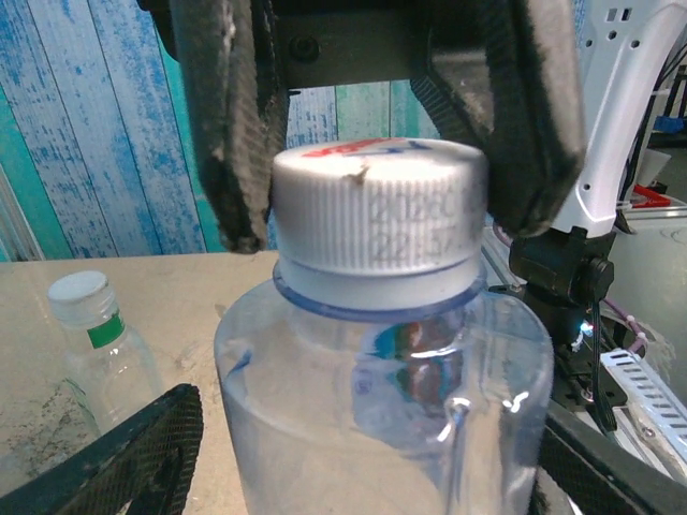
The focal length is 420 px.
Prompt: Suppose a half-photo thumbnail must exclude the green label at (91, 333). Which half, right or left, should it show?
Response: right

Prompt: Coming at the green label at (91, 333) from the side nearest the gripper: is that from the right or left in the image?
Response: right

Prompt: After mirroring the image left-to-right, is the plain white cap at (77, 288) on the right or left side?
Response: right

